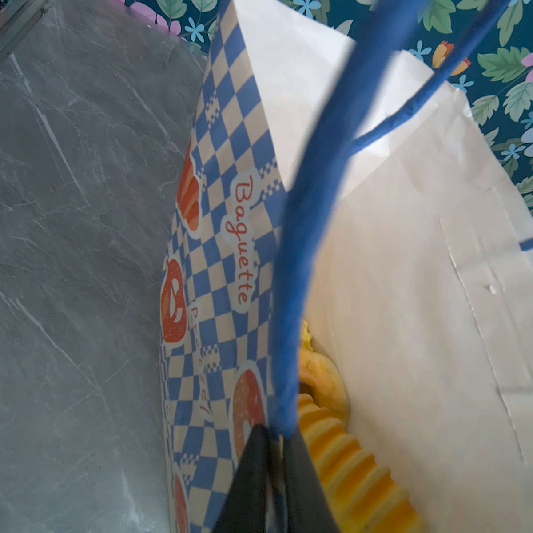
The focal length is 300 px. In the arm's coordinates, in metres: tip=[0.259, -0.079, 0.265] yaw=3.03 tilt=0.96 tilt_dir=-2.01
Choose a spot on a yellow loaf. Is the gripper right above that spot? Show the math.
Yellow loaf: pixel (370, 504)
Where the gripper would land: (239, 435)
Gap right in the picture ≈ 0.113 m
Gap up in the picture ≈ -0.045 m
Picture right, in the arm's axes = (cos(yaw), sin(yaw)) = (cos(3.03), sin(3.03)) = (-0.994, 0.111)
Picture up, in the arm's axes = (-sin(yaw), cos(yaw)) = (-0.111, -0.994)
Move = gap right · picture right + gap up · picture up = 0.113 · (-0.994, 0.111) + (-0.045) · (-0.111, -0.994) = (-0.107, 0.057) m
New position = tip + move = (0.259, -0.079) + (-0.107, 0.057) = (0.152, -0.022) m
Distance to move = √((-0.107)² + 0.057²) = 0.121 m
Lined up (within 0.02 m)? 0.121 ≥ 0.02, so no
